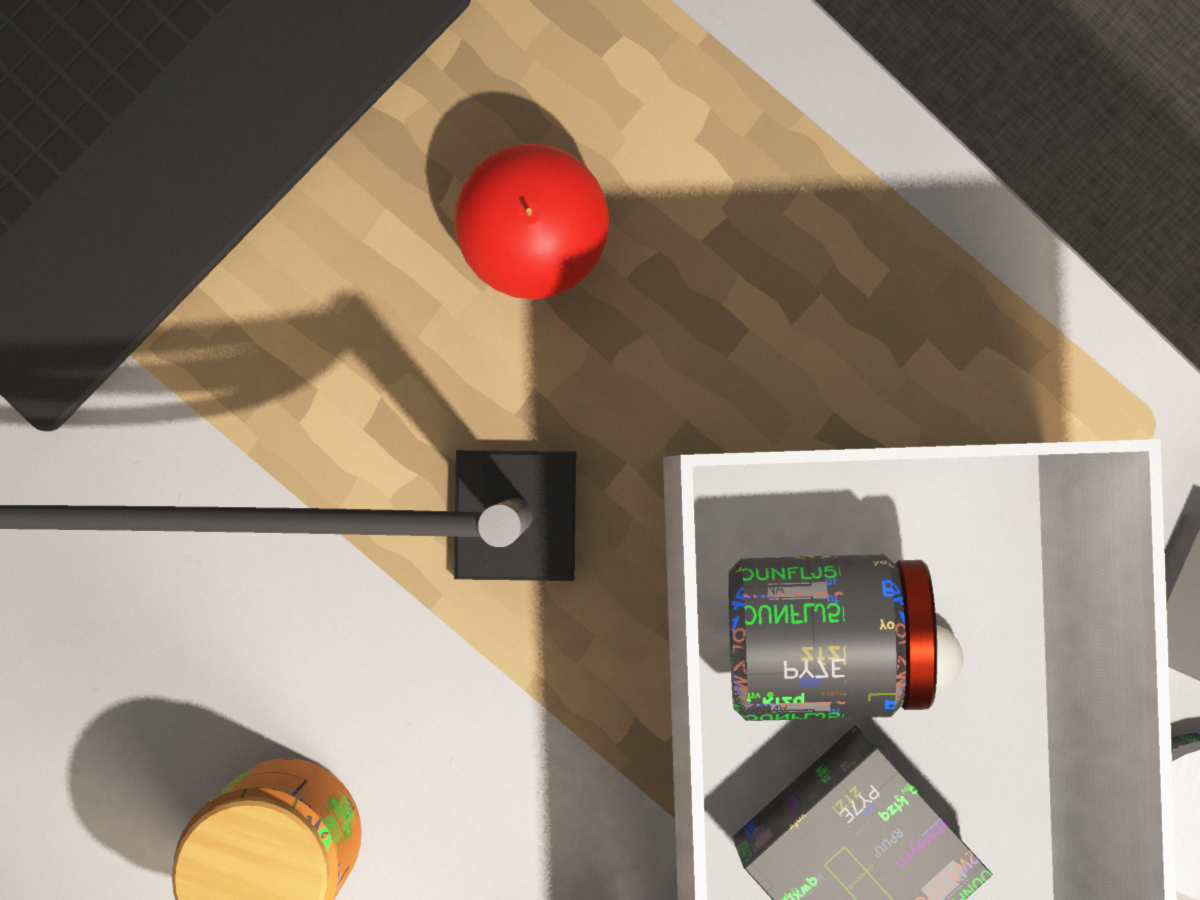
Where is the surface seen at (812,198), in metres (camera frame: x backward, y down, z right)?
(-1.087, -0.131, 0.111)

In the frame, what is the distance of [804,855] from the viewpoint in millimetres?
998

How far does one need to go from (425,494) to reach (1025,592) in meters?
0.317

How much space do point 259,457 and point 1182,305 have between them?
36.93 inches

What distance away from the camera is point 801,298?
1087 mm

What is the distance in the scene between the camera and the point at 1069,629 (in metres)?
1.025

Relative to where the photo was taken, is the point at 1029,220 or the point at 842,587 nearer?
the point at 842,587

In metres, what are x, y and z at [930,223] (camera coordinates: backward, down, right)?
(-1.087, -0.118, 0.173)

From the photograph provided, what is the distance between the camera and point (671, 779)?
1085 mm

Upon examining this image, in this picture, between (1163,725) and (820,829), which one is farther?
(820,829)

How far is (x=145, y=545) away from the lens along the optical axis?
3.561ft

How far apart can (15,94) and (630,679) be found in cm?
43.9

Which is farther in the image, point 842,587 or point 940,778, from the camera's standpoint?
point 940,778

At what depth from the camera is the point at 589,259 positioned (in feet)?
3.397

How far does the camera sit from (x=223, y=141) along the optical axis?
3.525 feet

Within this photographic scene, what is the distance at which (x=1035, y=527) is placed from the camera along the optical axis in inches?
42.66

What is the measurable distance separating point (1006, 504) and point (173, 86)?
48.3cm
